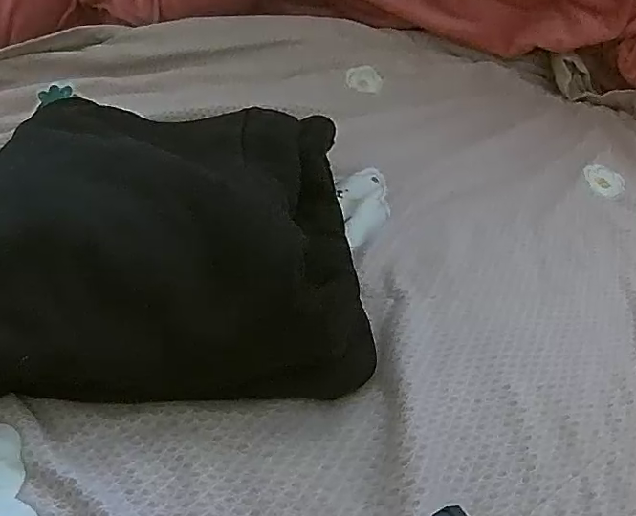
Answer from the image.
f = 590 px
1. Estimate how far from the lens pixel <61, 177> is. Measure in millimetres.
267
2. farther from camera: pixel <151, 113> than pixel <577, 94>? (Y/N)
N
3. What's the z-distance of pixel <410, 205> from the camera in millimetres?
369
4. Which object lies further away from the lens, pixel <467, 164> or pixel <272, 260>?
pixel <467, 164>
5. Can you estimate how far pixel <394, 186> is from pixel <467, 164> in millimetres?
65
